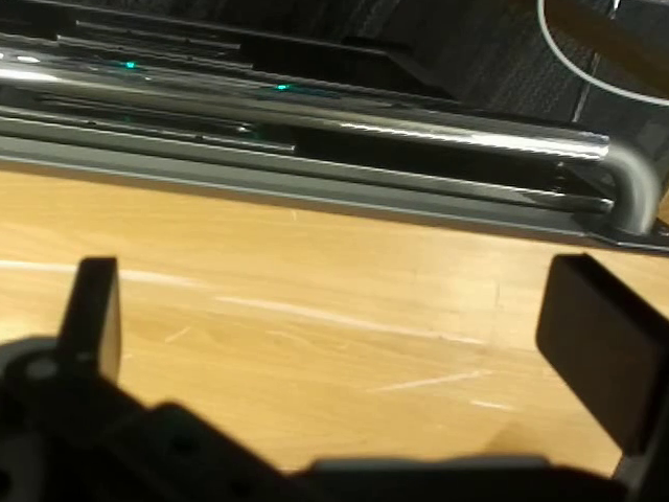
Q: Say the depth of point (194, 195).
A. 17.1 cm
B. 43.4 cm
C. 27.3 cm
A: B. 43.4 cm
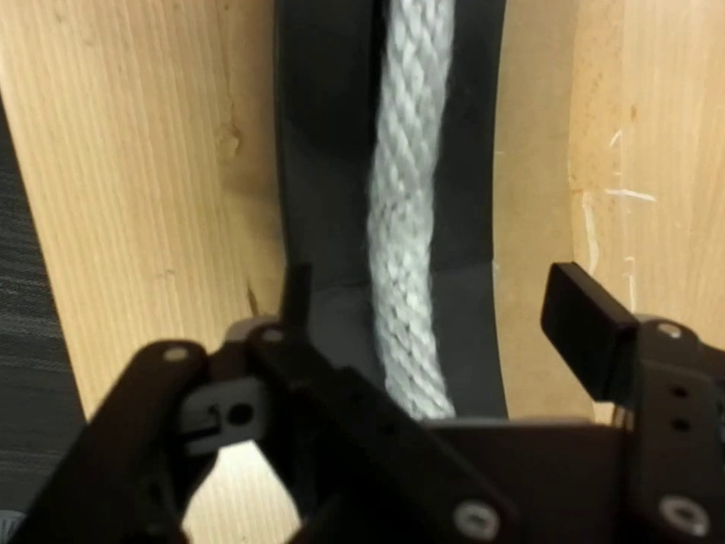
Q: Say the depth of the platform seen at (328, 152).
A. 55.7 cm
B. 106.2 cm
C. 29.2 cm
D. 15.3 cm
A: D. 15.3 cm
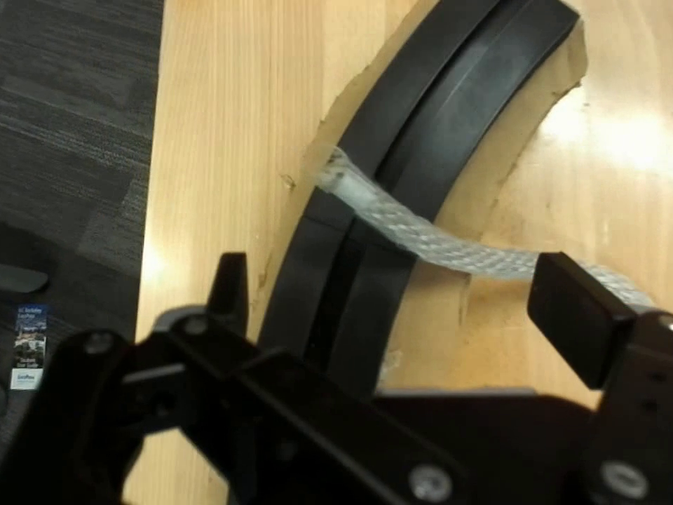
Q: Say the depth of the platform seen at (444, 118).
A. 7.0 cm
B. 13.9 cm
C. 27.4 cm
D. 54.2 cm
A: C. 27.4 cm
